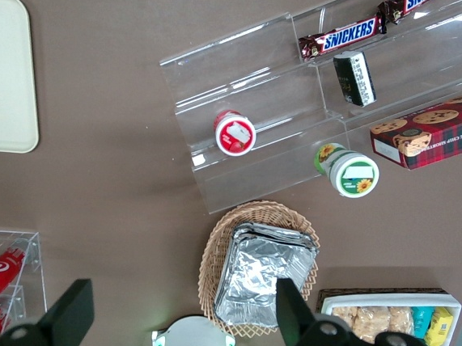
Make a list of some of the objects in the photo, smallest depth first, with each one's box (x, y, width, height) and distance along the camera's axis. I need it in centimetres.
white green lidded jar: [315, 143, 64, 55], 37.6 cm
white red lidded jar: [214, 110, 42, 46], 41.6 cm
small black box: [333, 51, 43, 56], 41.9 cm
chocolate candy bar: [299, 14, 87, 47], 47.4 cm
silver foil package: [214, 223, 104, 104], 56.9 cm
round wicker basket: [198, 200, 122, 138], 61.9 cm

